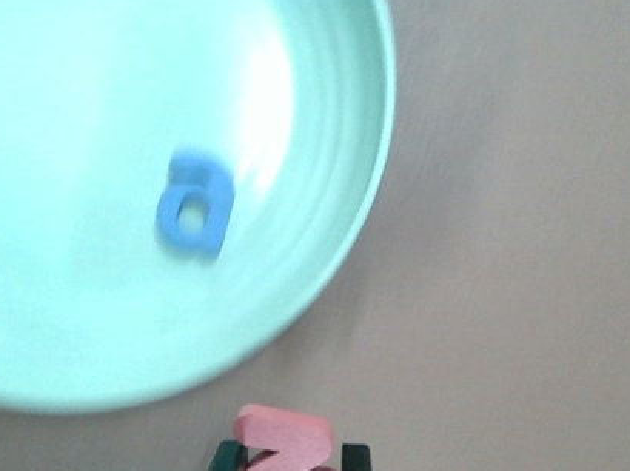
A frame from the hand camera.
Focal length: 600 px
Compare the depth of the point at (150, 387) and the point at (398, 424). Which is farther? Tell me briefly. Farther: the point at (398, 424)
From the camera, how far is the point at (67, 468)? Tell me briefly. 20.6 cm, roughly.
Looking at this photo, what's the depth of the point at (230, 262)? Tell me briefly. About 20.4 cm.
Measure how far the point at (67, 468) and the point at (230, 262) are from each other. Tell me briefly. It comes to 9.3 cm.
what is distance of the point at (278, 290) to the camera
Tell me briefly. Its depth is about 19.7 cm.
Checking: how far is the point at (398, 424) from the point at (278, 290)? Tell me briefly. About 7.1 cm.
At what distance from the camera does the point at (262, 88) appear? Tell me briefly. The camera is 20.9 cm from the point at (262, 88).
